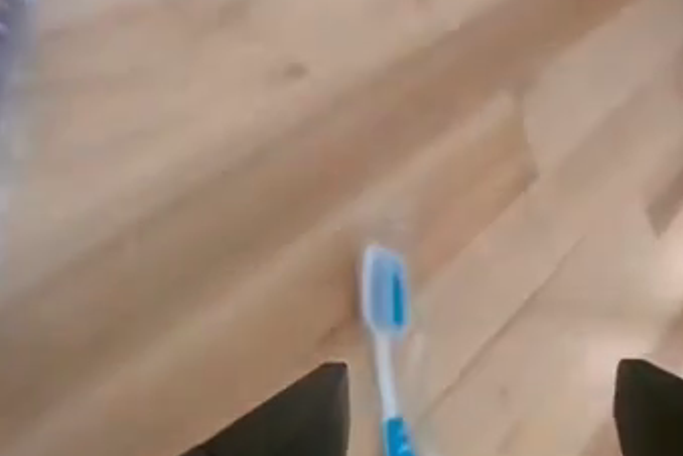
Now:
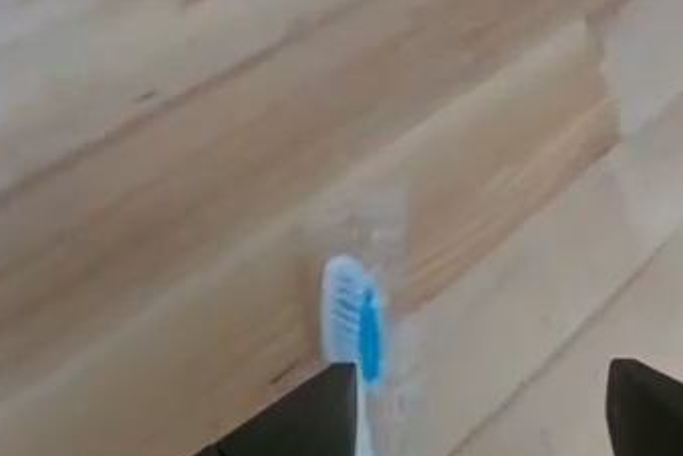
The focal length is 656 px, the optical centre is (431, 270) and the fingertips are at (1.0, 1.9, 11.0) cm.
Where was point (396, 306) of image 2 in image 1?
[410, 279]
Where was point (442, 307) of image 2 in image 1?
[435, 285]
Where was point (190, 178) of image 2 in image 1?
[282, 191]
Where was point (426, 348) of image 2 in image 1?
[427, 313]
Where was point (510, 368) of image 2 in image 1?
[477, 335]
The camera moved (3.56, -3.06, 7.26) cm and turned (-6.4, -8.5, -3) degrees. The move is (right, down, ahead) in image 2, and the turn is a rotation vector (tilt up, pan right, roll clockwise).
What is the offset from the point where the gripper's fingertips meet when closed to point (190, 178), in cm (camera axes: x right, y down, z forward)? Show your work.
Same point in image 1: (282, 191)
Lens distortion: small
Corrected for the turn = (282, 191) rotated by (6.4, 8.5, 3) degrees = (386, 113)
Disparity in x = 386 - 190 = 196 px
Pixels from centre = 386 - 431 = -45 px
Depth = (focal length × move right - pixels from centre × move ahead) / disparity = (656 × 3.56 - (-45) × 7.26) / 196 = (2335.36 - (-326.7)) / 196 = 2662.06 / 196 = 13.6 cm
Right of the camera = (x - centre x) × depth / focal length = (190 - 431) × 13.6 / 656 = -5.0 cm
Down from the camera = (y - centre y) × depth / focal length = (178 - 270) × 13.6 / 656 = -1.9 cm
Offset = (right, down, depth) - fingertips = (-5.0, -1.9, 13.6) - (1.0, 1.9, 11.0) = (-6.0, -3.8, 2.6) cm
Between the fingers? no
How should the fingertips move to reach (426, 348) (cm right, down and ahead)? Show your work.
Same point in image 1: (427, 313)
Lens distortion: small
Corrected for the turn = (427, 313) rotated by (6.4, 8.5, 3) degrees = (525, 242)
Disparity in y = 242 - 348 = -106 px
Pixels from centre = 242 - 270 = -28 px
Depth = (focal length × move down - pixels from centre × move ahead) / disparity = (656 × (-3.06) - (-28) × 7.26) / (-106) = (-2007.36 - (-203.28)) / (-106) = -1804.08 / (-106) = 17.0 cm
Right of the camera = (x - centre x) × depth / focal length = (426 - 431) × 17.0 / 656 = -0.1 cm
Down from the camera = (y - centre y) × depth / focal length = (348 - 270) × 17.0 / 656 = 2.0 cm
Offset = (right, down, depth) - fingertips = (-0.1, 2.0, 17.0) - (1.0, 1.9, 11.0) = (-1.1, 0.1, 6.0) cm
Between the fingers? no
